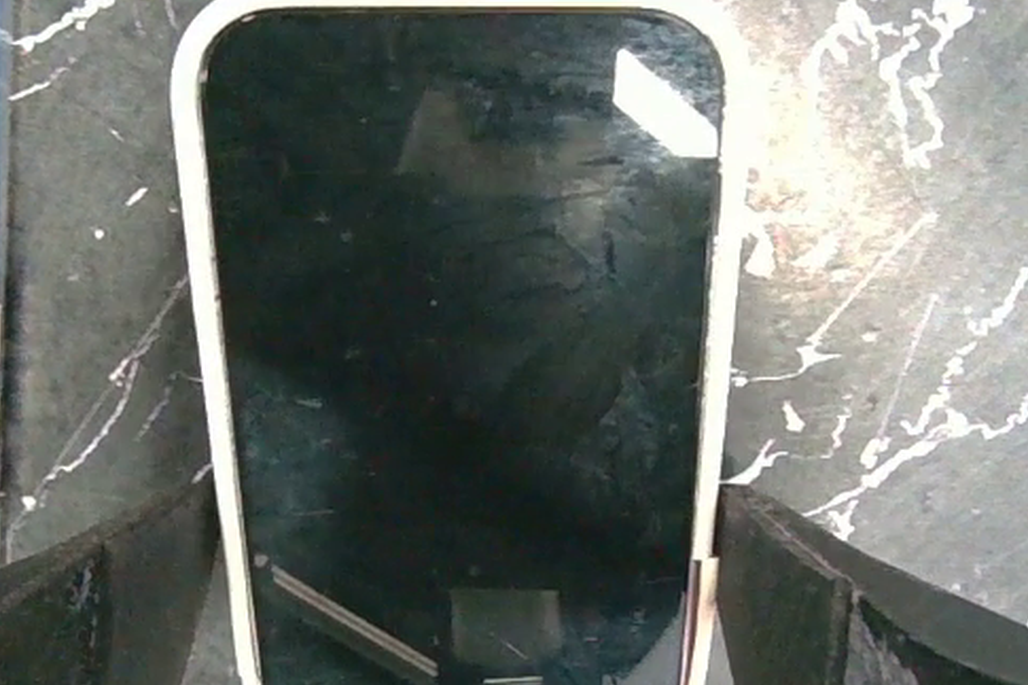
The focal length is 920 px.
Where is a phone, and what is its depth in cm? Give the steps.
Location: (461, 177)
Endpoints: (210, 432), (721, 432)
Span in the image = 721 − 210 = 511 px
True span ≈ 7.3 cm
Distance = focal length × true span / span in the image = 920 × 7.3 / 511 = 13.1 cm
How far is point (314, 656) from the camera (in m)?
0.144
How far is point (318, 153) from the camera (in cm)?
11.8
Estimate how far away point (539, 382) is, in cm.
12.9
